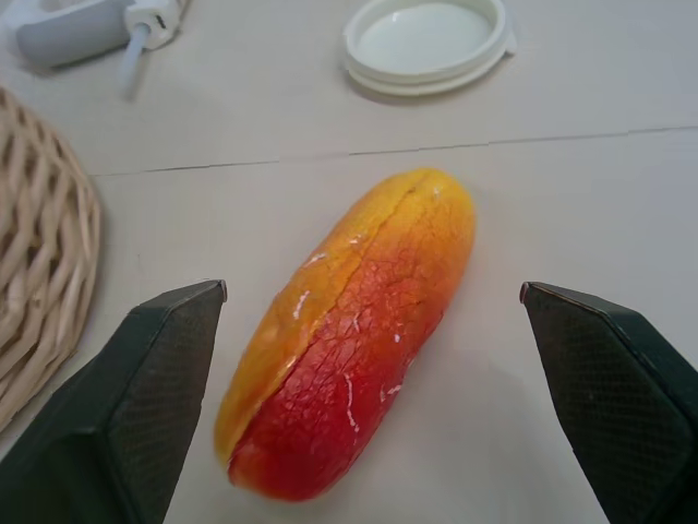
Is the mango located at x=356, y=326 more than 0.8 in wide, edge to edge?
yep
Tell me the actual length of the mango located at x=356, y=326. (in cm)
around 10.8 cm
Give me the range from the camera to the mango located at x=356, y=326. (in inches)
around 4.4 in
